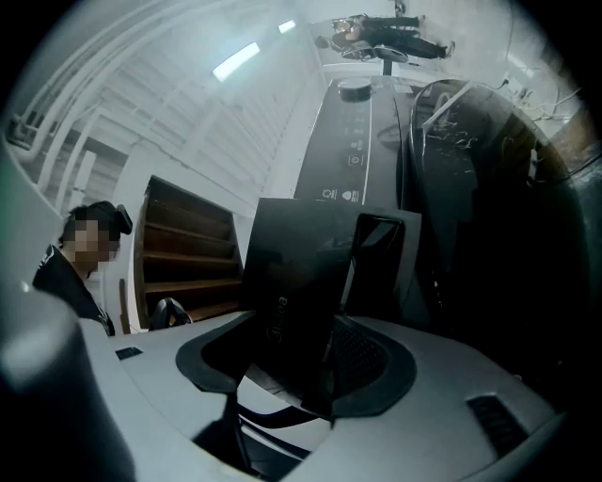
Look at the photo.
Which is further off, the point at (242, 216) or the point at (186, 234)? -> point at (242, 216)
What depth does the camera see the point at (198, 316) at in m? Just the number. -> 1.03
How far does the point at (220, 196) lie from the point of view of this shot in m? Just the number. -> 1.67
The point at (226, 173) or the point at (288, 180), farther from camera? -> point at (288, 180)
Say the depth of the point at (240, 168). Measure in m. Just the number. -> 2.13
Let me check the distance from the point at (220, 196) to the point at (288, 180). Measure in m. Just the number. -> 2.27
